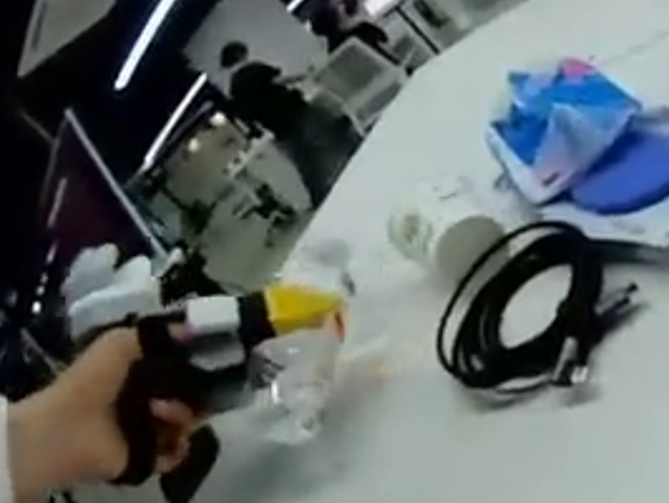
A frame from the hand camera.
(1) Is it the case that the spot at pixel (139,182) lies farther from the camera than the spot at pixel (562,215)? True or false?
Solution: true
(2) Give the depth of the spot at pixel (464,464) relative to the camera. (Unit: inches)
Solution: 9.6 inches.
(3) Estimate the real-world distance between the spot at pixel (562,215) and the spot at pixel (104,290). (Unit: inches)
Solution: ~12.1 inches
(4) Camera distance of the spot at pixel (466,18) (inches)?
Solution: 94.8 inches from the camera.
